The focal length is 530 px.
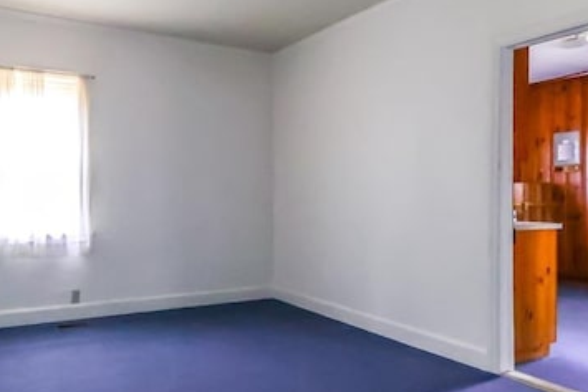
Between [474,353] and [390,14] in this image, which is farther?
[390,14]

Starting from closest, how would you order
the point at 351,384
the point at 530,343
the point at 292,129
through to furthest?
the point at 351,384, the point at 530,343, the point at 292,129

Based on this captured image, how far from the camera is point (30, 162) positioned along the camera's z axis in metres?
4.24

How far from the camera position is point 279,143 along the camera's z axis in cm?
564

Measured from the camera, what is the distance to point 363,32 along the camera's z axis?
453 cm

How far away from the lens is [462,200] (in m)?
3.69

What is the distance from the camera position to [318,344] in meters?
4.00

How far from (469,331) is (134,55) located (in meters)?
3.70

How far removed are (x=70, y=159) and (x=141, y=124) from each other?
0.78 meters

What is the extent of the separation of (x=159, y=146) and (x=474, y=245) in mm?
2976

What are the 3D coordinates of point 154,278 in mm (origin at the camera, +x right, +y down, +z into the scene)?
(-1367, 811, 4985)

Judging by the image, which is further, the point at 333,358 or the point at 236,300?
the point at 236,300

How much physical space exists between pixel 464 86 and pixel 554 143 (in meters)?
4.59

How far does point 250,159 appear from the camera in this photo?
5.60m

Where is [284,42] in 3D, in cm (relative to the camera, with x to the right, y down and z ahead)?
(-12, -154, 535)

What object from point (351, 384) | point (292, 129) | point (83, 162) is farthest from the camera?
point (292, 129)

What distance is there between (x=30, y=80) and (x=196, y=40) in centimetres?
166

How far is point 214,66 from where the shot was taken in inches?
212

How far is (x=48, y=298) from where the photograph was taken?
14.4 feet

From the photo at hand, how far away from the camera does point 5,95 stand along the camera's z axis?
4.16 m

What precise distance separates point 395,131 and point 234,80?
2034 mm

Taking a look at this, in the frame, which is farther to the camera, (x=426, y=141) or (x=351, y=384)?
(x=426, y=141)

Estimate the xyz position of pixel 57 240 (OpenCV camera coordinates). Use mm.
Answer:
(-2078, 392, 4386)
